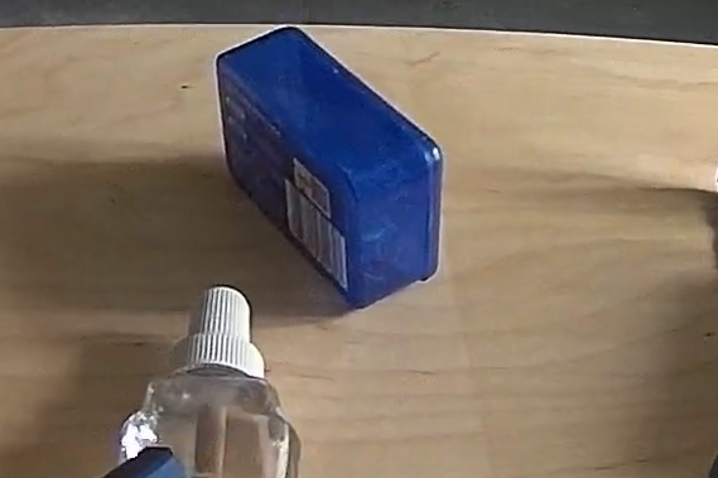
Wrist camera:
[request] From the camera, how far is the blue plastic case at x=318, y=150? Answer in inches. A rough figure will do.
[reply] approx. 11 inches
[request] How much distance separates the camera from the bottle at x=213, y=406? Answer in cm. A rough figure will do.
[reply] approx. 24 centimeters
